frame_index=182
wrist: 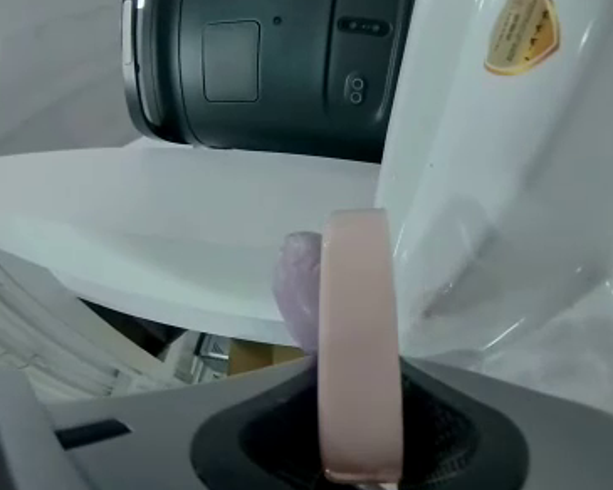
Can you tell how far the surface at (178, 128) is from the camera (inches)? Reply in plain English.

Relative to the camera, the surface at (178, 128) sits at a depth of 22.4 in.

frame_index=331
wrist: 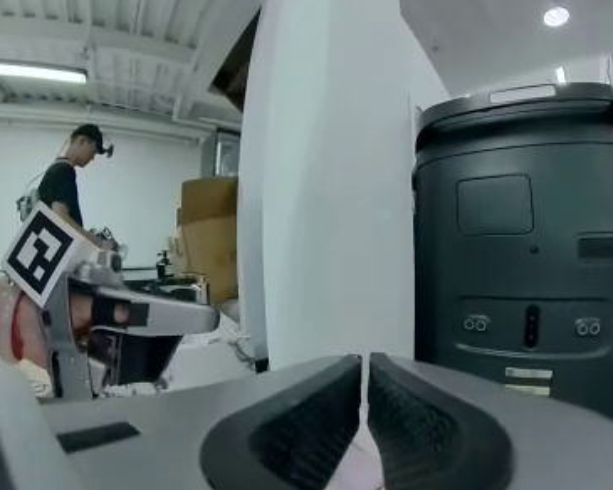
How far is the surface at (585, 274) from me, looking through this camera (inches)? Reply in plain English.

Relative to the camera, the surface at (585, 274) sits at a depth of 11.6 in.

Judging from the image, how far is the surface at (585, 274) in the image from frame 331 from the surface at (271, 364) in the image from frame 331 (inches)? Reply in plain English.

The estimated distance from the surface at (271, 364) in the image from frame 331 to the surface at (585, 274) in the image from frame 331 is 26.5 in.

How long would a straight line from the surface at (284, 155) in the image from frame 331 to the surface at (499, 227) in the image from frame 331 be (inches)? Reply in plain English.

The distance separating the surface at (284, 155) in the image from frame 331 and the surface at (499, 227) in the image from frame 331 is roughly 17.8 in.

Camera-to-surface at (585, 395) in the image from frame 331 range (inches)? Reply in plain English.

Along the camera's viewing axis, the surface at (585, 395) in the image from frame 331 is 10.7 in out.

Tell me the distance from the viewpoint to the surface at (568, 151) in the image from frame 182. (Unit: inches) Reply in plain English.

Along the camera's viewing axis, the surface at (568, 151) in the image from frame 182 is 1.9 in out.

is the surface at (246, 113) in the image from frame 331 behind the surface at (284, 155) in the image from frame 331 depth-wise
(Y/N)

Y

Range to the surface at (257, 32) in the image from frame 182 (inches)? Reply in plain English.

The camera's distance to the surface at (257, 32) in the image from frame 182 comes out to 15.8 in.

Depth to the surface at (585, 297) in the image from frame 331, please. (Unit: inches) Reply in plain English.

The range from the camera to the surface at (585, 297) in the image from frame 331 is 11.5 in.

